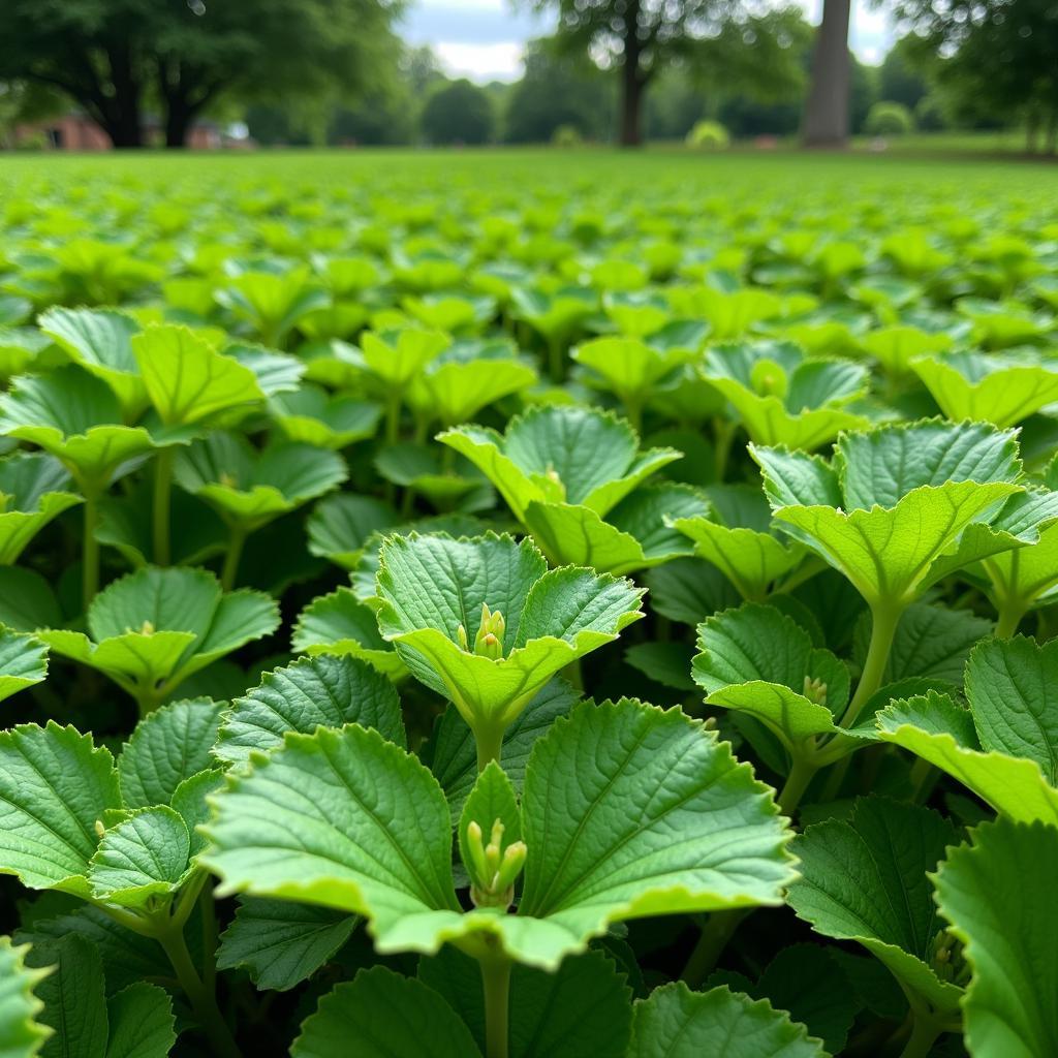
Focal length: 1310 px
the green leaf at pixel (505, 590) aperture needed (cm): 7.5
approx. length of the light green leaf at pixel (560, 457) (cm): 9.0
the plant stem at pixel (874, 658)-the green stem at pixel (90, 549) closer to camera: plant stem
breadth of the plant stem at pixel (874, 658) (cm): 0.6
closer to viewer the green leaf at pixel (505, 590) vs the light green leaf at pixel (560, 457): green leaf
